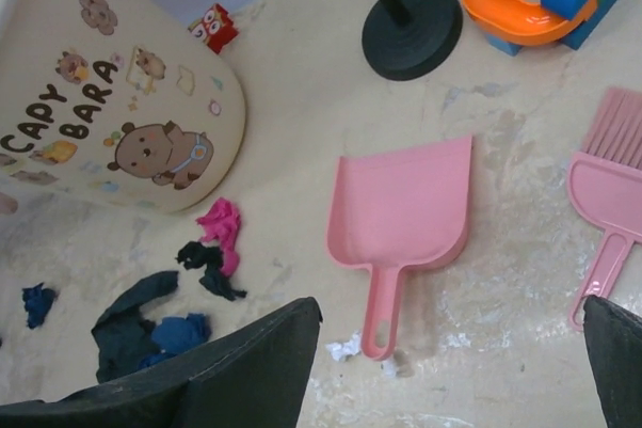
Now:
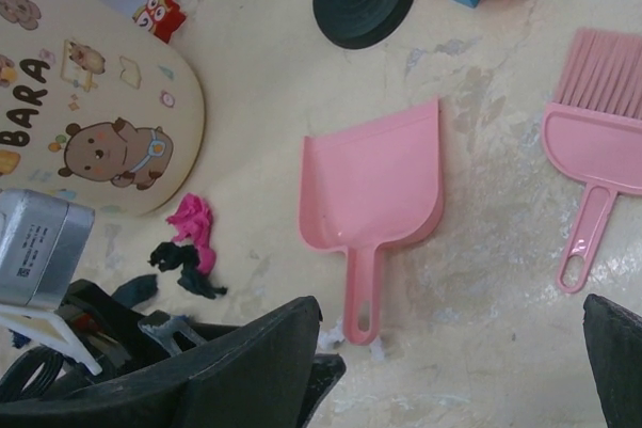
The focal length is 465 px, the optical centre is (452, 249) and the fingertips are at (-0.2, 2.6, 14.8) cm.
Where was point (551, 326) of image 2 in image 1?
[560, 360]
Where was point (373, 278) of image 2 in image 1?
[394, 297]
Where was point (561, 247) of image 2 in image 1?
[576, 287]
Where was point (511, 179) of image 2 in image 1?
[534, 218]
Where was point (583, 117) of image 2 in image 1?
[607, 168]
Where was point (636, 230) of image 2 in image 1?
out of view
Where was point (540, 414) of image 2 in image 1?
out of view
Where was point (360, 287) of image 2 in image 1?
[381, 305]
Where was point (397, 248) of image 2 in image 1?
[418, 271]
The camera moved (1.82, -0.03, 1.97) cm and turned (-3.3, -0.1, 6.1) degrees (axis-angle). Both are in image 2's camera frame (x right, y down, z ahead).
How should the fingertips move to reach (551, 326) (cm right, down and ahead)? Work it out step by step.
Same point in image 1: (560, 360)
Lens distortion: small
With the camera's turn undone = (560, 360) rotated by (3.3, 0.1, -6.1) degrees = (569, 320)
Shift in x = 569 − 551 = 18 px
Pixels from centre = 569 − 452 = 117 px
Depth = (focal length × move right − pixels from centre × move ahead) ÷ shift = (465 × 1.82 − 117 × 1.97) ÷ 18 = (846.3 − 230.49) ÷ 18 = 615.81 ÷ 18 = 34.2 cm
Right of the camera = (x − centre x) × depth ÷ focal length = (551 − 452) × 34.2 ÷ 465 = 7.3 cm
Down from the camera = (y − centre y) × depth ÷ focal length = (326 − 249) × 34.2 ÷ 465 = 5.7 cm
Offset = (right, down, depth) − fingertips = (7.3, 5.7, 34.2) − (-0.2, 2.6, 14.8) = (7.5, 3.1, 19.4) cm
Would the fingertips close on that exact spot? no
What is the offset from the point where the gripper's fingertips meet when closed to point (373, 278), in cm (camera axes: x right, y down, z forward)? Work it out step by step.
Same point in image 1: (394, 297)
Lens distortion: small
With the camera's turn undone = (394, 297) rotated by (3.3, 0.1, -6.1) degrees = (399, 276)
Shift in x = 399 − 373 = 26 px
Pixels from centre = 399 − 452 = -53 px
Depth = (focal length × move right − pixels from centre × move ahead) ÷ shift = (465 × 1.82 − (-53) × 1.97) ÷ 26 = (846.3 − (-104.41)) ÷ 26 = 950.71 ÷ 26 = 36.6 cm
Right of the camera = (x − centre x) × depth ÷ focal length = (373 − 452) × 36.6 ÷ 465 = -6.2 cm
Down from the camera = (y − centre y) × depth ÷ focal length = (278 − 249) × 36.6 ÷ 465 = 2.3 cm
Offset = (right, down, depth) − fingertips = (-6.2, 2.3, 36.6) − (-0.2, 2.6, 14.8) = (-6.0, -0.3, 21.8) cm
Would the fingertips close on that exact spot? no
